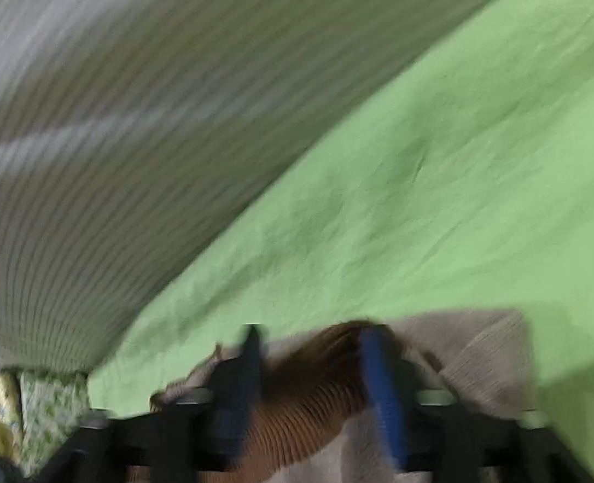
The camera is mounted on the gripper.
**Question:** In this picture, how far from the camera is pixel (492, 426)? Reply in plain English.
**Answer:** I'd say 0.065 m.

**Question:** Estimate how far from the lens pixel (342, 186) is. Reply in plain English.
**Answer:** Approximately 0.230 m.

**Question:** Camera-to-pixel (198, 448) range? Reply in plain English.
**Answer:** Roughly 0.065 m.

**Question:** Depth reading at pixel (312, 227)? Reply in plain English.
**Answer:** About 0.240 m from the camera.

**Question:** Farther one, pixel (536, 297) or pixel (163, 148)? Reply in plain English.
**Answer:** That's pixel (163, 148).

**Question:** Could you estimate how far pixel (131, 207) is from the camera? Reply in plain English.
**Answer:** 0.259 m.

